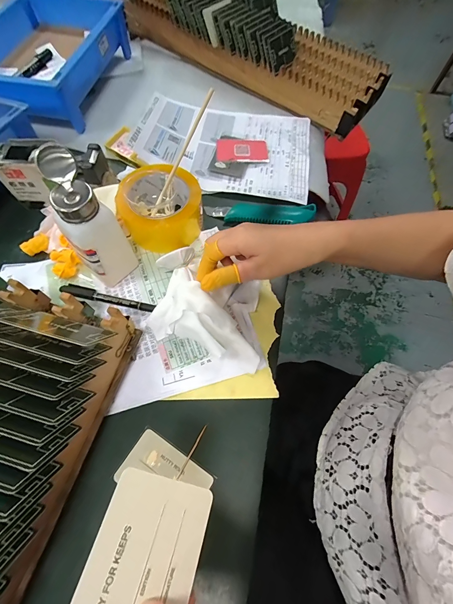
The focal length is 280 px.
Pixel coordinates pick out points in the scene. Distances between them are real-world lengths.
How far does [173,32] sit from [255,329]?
2.106ft

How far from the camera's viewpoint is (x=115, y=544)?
13.4 cm

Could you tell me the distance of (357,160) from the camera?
92.8cm

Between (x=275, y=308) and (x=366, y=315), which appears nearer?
(x=275, y=308)

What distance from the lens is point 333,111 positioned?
0.496 m

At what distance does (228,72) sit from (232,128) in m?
0.156

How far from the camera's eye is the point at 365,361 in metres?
1.076

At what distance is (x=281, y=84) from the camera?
0.510 metres

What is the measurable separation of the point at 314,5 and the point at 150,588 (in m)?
1.107

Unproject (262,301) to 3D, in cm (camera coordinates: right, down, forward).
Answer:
(4.7, -0.1, 36.3)

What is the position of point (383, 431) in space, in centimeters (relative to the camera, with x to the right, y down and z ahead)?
(19.2, 15.9, 34.1)

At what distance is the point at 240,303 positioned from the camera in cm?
35.7

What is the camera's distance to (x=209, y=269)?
31.6 cm

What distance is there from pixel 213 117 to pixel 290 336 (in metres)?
0.833

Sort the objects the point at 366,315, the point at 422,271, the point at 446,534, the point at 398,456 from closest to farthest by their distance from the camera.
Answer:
1. the point at 446,534
2. the point at 398,456
3. the point at 422,271
4. the point at 366,315

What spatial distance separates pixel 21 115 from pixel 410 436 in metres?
0.612

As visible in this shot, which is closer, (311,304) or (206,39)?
(206,39)

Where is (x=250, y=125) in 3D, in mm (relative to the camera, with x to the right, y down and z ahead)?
(43, -324, 511)

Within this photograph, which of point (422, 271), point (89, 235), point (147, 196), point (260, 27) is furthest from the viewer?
point (260, 27)

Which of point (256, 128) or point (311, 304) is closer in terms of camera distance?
point (256, 128)

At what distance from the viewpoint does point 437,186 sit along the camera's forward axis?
58.75 inches

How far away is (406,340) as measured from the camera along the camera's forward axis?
44.15 inches

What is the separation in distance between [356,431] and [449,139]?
1.923 m
